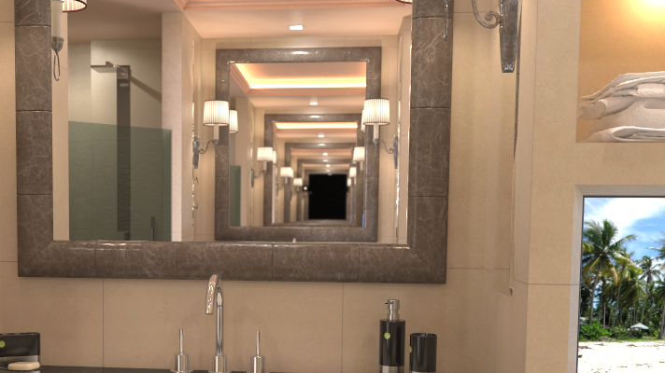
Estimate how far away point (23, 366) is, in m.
2.021
